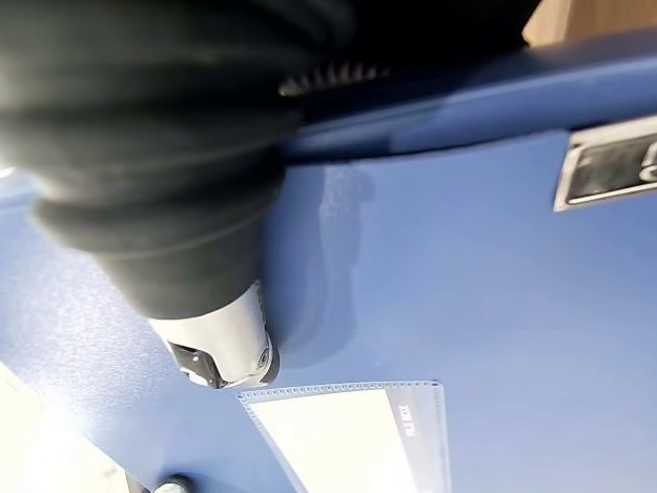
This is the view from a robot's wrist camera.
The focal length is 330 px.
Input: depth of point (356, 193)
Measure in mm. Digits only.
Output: 92
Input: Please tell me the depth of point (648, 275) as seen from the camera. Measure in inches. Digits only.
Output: 3.8
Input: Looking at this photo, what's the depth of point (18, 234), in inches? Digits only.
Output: 3.7
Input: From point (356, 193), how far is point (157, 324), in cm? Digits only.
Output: 6.3
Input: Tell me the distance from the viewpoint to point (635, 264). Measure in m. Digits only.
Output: 0.096
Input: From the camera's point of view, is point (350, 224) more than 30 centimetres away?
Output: No.
